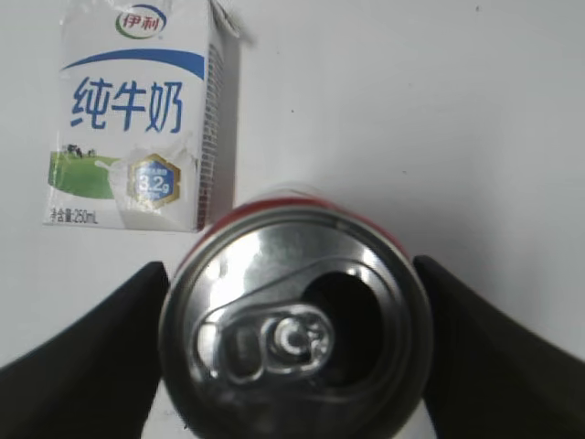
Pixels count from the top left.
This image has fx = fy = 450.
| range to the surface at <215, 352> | 8.7 centimetres |
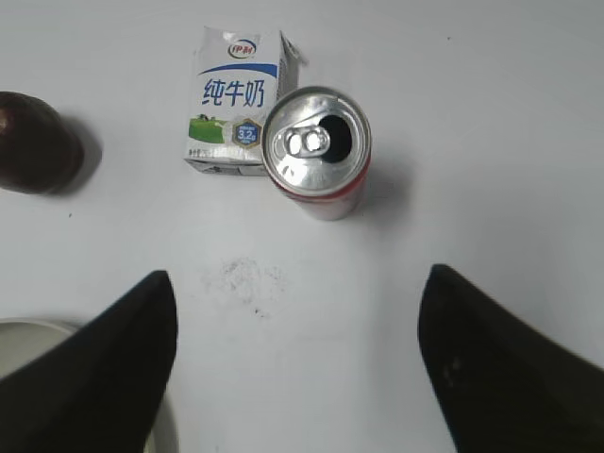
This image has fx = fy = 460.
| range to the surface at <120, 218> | 37.0 centimetres |
